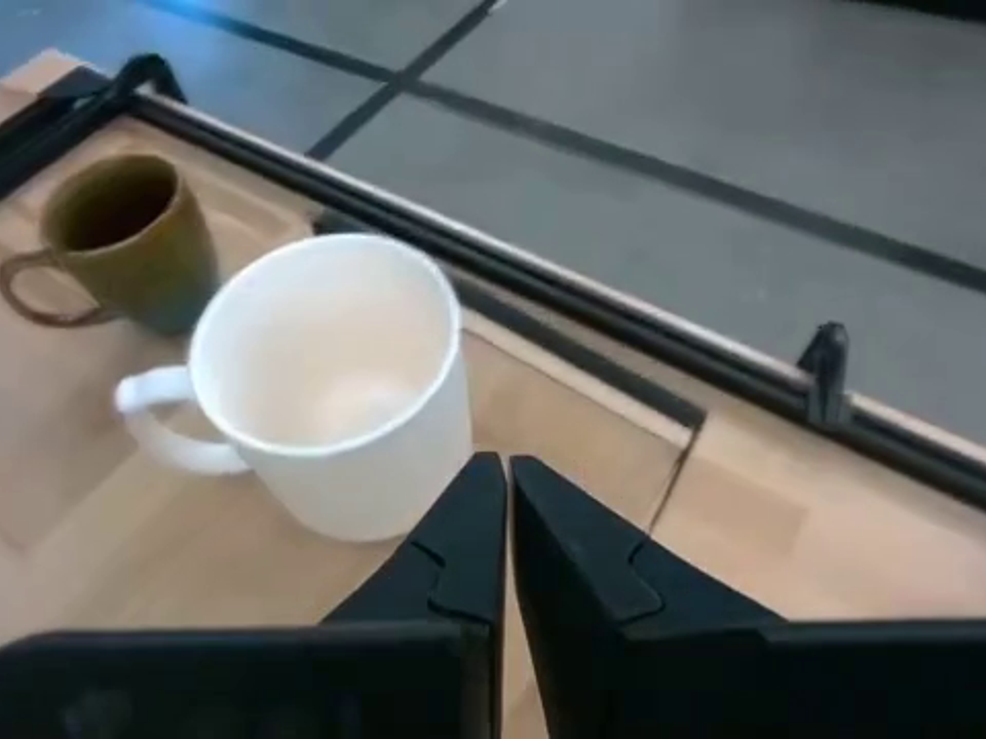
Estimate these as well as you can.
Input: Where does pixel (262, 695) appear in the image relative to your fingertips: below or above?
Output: Below
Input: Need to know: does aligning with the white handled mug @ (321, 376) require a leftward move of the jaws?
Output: Yes
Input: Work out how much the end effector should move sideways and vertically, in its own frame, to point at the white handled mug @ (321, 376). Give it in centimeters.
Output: left by 6 and down by 4
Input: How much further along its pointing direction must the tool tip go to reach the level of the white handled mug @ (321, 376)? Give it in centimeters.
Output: 15
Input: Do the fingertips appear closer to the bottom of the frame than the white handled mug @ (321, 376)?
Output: Yes
